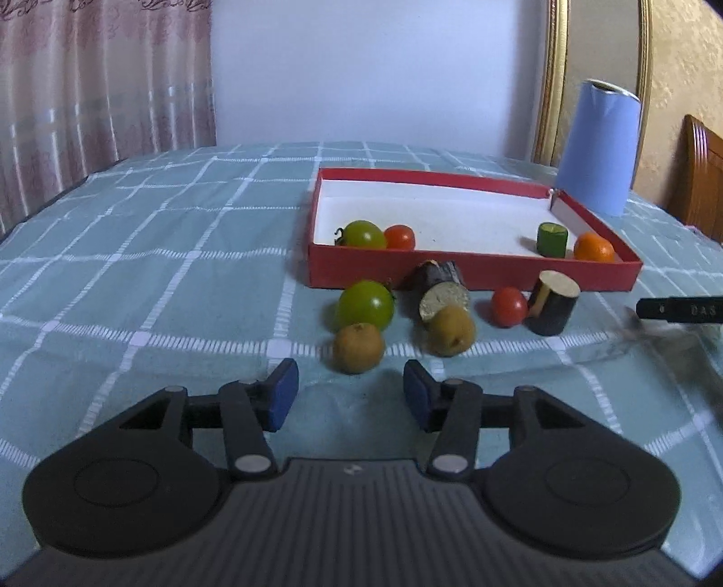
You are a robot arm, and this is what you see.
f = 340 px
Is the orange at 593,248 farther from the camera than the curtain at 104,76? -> No.
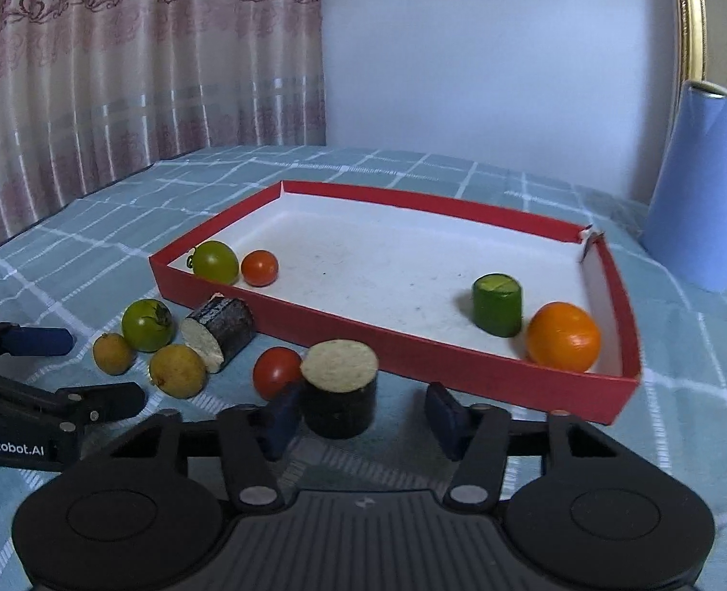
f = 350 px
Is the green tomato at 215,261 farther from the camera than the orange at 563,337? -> Yes.
